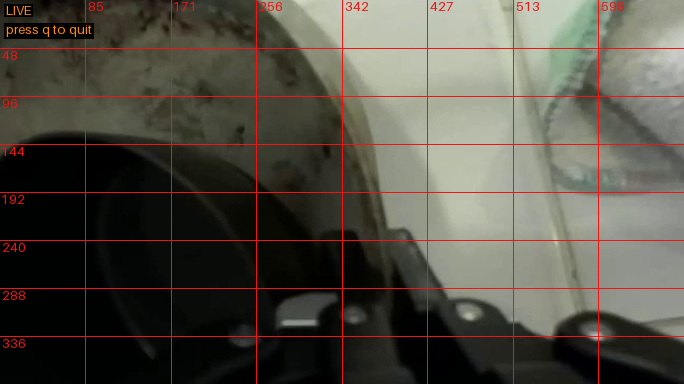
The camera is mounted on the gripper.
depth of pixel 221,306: 22 cm
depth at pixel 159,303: 23 cm
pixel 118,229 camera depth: 23 cm
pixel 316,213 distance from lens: 19 cm
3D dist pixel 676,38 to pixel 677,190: 5 cm
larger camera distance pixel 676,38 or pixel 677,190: pixel 677,190
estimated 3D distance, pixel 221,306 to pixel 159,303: 2 cm
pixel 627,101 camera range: 18 cm
